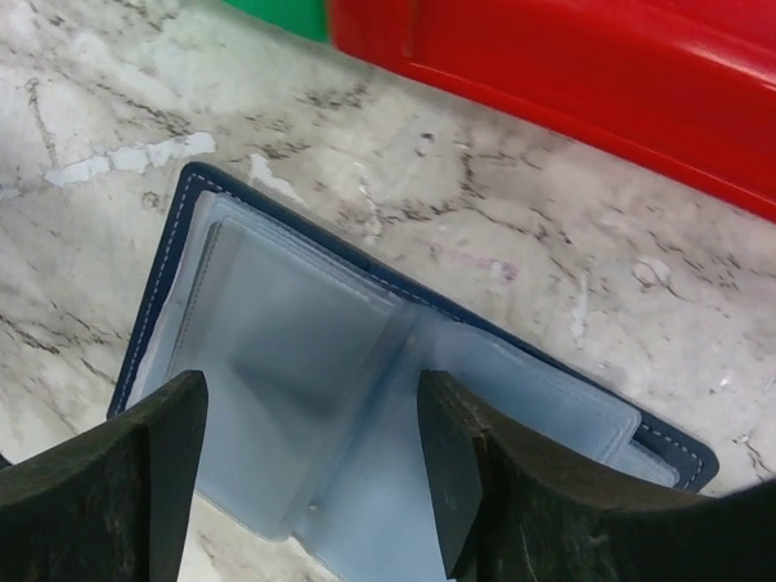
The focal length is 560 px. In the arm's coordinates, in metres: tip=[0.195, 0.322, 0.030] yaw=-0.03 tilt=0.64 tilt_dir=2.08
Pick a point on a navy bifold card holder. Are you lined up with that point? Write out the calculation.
Navy bifold card holder: pixel (309, 331)
Where the gripper would land if lowered straight down: (330, 362)
Error right in the picture ≈ -0.006 m
Error up in the picture ≈ 0.009 m
Picture right, in the arm's axes = (cos(yaw), sin(yaw)) = (cos(-0.03), sin(-0.03)) = (1.000, -0.030)
Picture up, in the arm's axes = (-sin(yaw), cos(yaw)) = (0.030, 1.000)
Move = error right × picture right + error up × picture up = -0.006 × (1.000, -0.030) + 0.009 × (0.030, 1.000) = (-0.006, 0.009) m
Target = tip + move = (0.195, 0.322) + (-0.006, 0.009) = (0.189, 0.331) m
Distance to move = √((-0.006)² + 0.009²) = 0.011 m
Lined up (within 0.02 m)? 0.011 < 0.02, so yes
